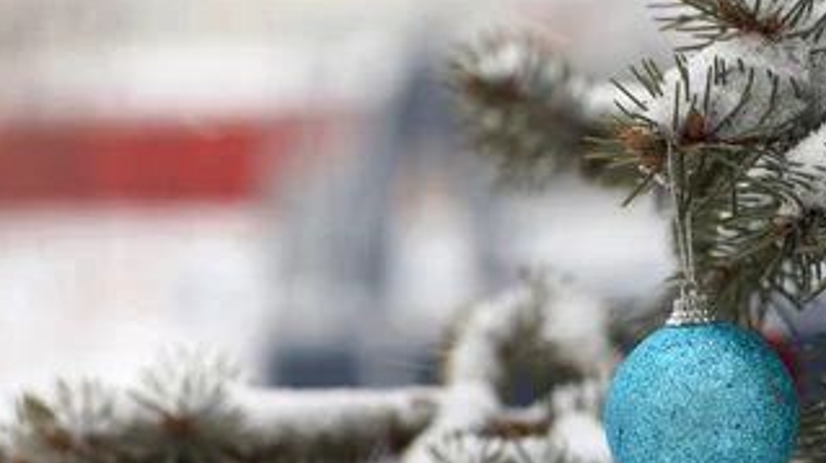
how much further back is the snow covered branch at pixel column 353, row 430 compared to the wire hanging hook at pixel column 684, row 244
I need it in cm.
Seen from the camera, the snow covered branch at pixel column 353, row 430 lies further off than the wire hanging hook at pixel column 684, row 244 by about 22.9 cm.
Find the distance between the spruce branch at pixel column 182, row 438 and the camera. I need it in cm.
The photo places the spruce branch at pixel column 182, row 438 at a depth of 93.2 cm.
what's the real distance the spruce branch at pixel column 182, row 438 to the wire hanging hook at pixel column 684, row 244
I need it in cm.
Measured point to point, the spruce branch at pixel column 182, row 438 and the wire hanging hook at pixel column 684, row 244 are 28.6 cm apart.
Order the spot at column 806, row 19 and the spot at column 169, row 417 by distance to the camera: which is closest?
When the spot at column 806, row 19 and the spot at column 169, row 417 are compared by distance to the camera, the closer is the spot at column 806, row 19.
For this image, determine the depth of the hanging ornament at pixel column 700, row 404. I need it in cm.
The distance between the lens and the hanging ornament at pixel column 700, row 404 is 73.2 cm.
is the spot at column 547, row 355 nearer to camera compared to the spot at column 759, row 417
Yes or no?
no
